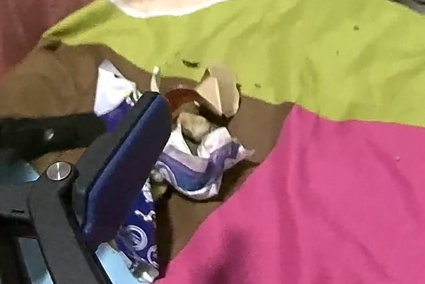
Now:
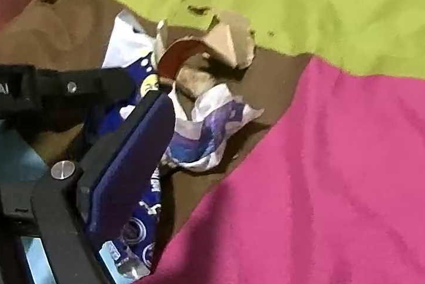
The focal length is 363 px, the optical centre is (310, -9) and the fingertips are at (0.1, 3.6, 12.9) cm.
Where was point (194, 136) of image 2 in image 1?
[198, 169]
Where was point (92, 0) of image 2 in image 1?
[91, 51]
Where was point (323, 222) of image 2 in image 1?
[307, 240]
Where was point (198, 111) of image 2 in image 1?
[204, 148]
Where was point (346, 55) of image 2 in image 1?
[323, 103]
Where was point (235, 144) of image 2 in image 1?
[231, 178]
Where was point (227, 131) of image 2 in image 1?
[225, 166]
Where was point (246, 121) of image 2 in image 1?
[240, 158]
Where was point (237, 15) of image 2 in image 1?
[225, 69]
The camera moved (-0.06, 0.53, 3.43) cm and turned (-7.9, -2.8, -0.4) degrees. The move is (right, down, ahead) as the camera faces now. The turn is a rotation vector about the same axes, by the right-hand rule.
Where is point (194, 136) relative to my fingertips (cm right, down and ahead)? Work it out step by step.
Same point in image 1: (198, 169)
Lens distortion: too large to triangulate
Estimated depth ≈ 13.6 cm
Right of the camera ≈ -4.8 cm
Down from the camera ≈ 6.0 cm
Offset = (right, down, depth) − fingertips = (-4.8, 6.0, 13.6) − (0.1, 3.6, 12.9) = (-4.9, 2.4, 0.7) cm
If I closed now, would that point be between the fingertips? no
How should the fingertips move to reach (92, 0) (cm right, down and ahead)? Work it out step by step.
Same point in image 1: (91, 51)
Lens distortion: too large to triangulate
Estimated depth ≈ 27.5 cm
Right of the camera ≈ -19.0 cm
Down from the camera ≈ 0.8 cm
Offset = (right, down, depth) − fingertips = (-19.0, 0.8, 27.5) − (0.1, 3.6, 12.9) = (-19.1, -2.8, 14.6) cm
If I closed now, would that point be between the fingertips? no
